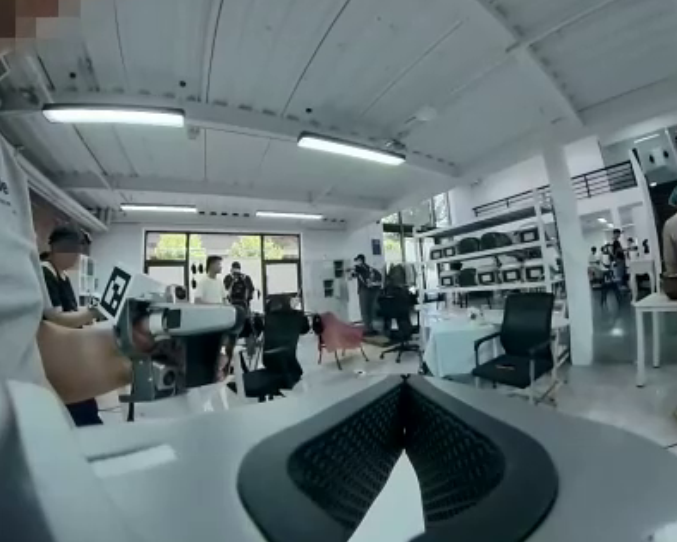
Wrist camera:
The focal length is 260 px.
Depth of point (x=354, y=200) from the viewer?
Maybe 4.847m.
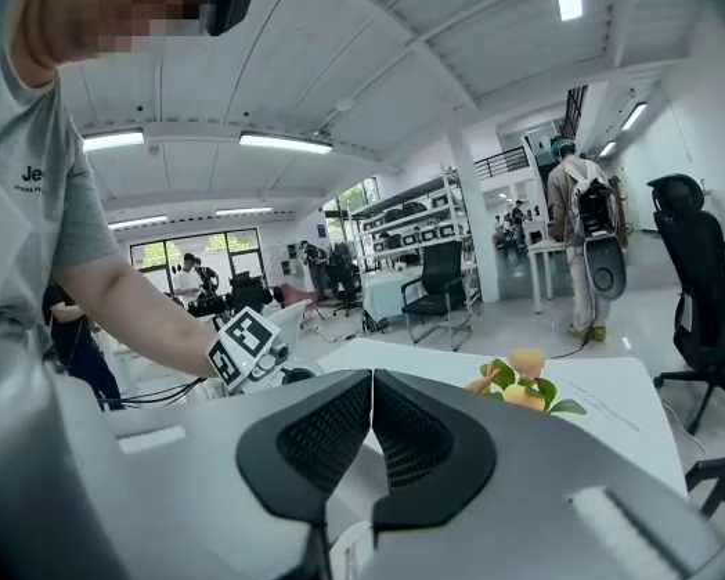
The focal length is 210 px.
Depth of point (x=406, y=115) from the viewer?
Maybe 2.384m.
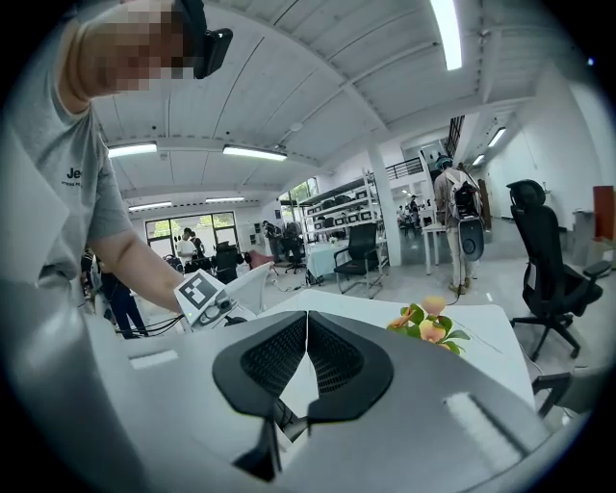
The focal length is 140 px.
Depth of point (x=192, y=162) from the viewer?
Maybe 2.320m.
